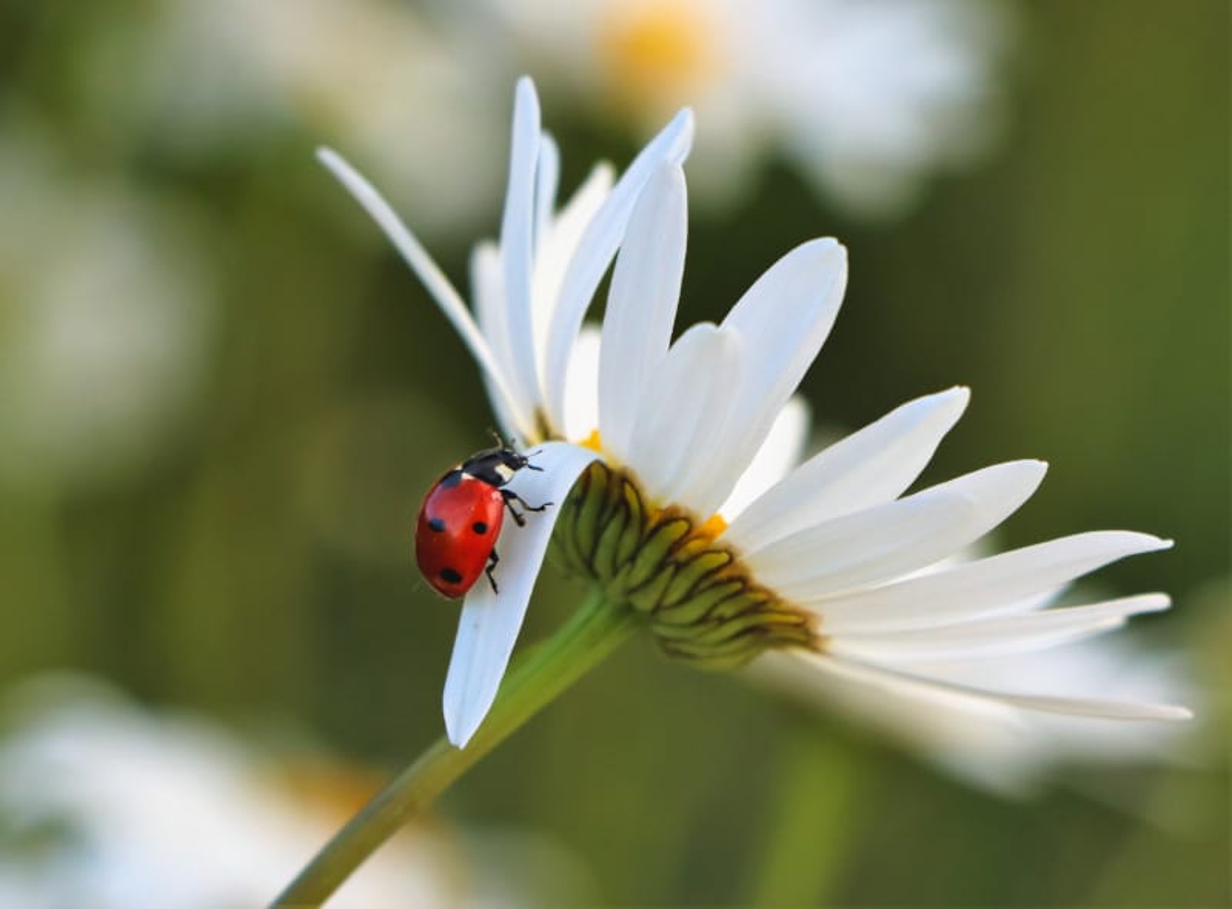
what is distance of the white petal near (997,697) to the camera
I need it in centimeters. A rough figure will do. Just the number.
14
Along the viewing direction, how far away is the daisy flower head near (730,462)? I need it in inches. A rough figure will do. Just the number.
5
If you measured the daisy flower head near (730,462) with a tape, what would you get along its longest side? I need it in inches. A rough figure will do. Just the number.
2
